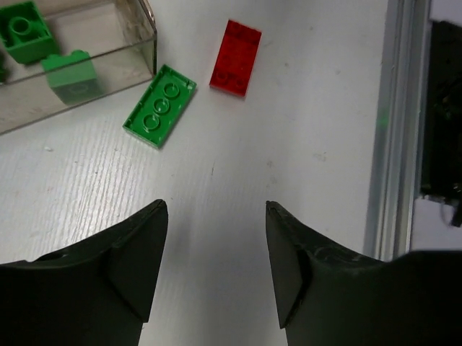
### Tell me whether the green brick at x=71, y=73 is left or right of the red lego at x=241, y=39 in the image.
left

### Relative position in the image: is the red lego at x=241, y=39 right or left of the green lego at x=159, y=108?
right

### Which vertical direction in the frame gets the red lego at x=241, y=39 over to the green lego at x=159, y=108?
down

